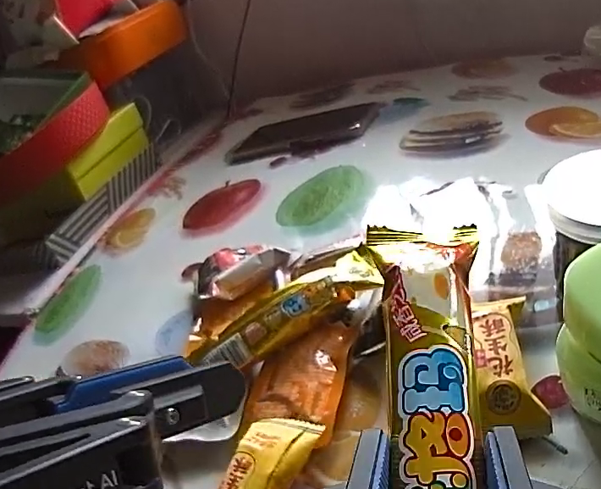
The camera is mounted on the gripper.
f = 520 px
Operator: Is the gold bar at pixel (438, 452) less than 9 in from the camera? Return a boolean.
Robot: True
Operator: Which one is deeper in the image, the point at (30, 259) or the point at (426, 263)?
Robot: The point at (30, 259).
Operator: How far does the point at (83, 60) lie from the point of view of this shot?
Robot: 26 in.
